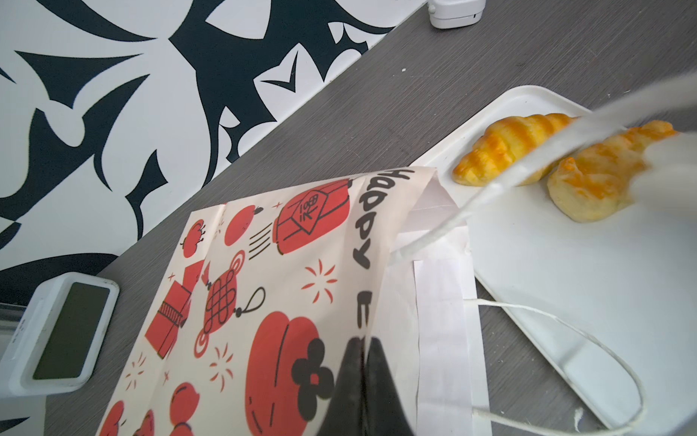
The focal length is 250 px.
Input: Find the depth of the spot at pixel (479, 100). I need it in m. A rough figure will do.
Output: 0.35
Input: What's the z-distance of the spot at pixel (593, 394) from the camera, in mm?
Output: 189
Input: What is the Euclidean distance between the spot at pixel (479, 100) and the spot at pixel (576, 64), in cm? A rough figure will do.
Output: 13
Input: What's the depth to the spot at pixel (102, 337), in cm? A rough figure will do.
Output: 39
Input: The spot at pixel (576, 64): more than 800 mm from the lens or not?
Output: No
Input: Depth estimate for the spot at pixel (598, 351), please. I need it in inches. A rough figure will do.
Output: 8
